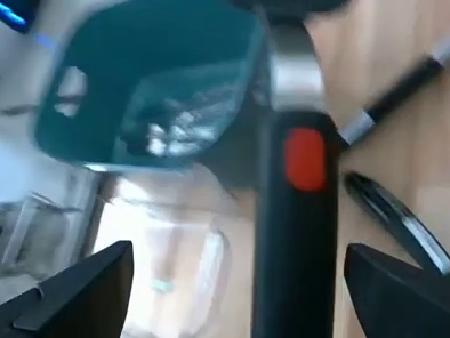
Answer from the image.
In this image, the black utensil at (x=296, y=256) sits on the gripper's right.
